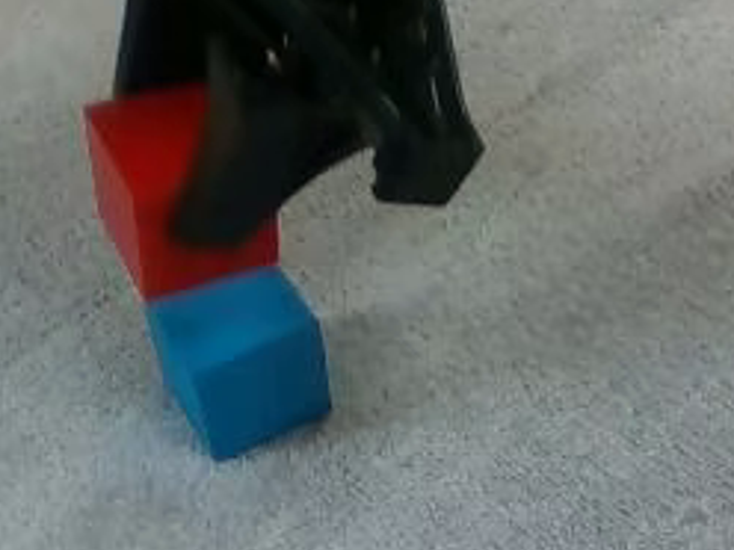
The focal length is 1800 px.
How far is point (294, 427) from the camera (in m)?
0.51
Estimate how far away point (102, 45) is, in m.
0.64
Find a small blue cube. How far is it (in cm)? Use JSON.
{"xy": [235, 341], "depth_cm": 48.3}
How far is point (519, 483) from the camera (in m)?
0.49
